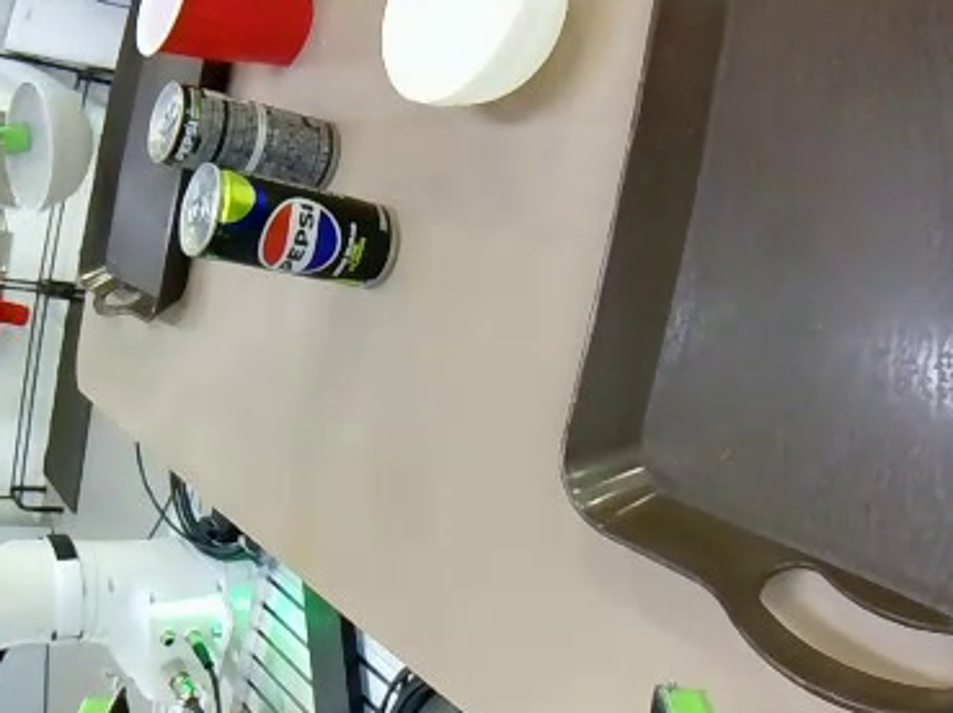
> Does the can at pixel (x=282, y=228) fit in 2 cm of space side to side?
Nope
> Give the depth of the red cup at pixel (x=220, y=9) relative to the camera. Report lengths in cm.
59.6
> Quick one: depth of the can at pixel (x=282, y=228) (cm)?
49.0
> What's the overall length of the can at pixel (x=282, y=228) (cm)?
12.4
